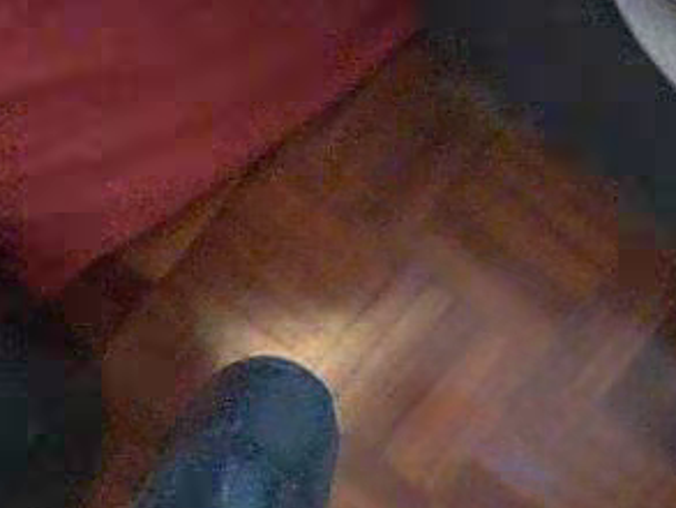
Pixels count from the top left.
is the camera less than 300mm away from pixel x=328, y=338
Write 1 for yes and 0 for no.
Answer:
0
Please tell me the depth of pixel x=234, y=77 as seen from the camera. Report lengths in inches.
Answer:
21.6in
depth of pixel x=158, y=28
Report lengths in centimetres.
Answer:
47.0cm
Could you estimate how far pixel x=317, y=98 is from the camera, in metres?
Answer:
0.629m
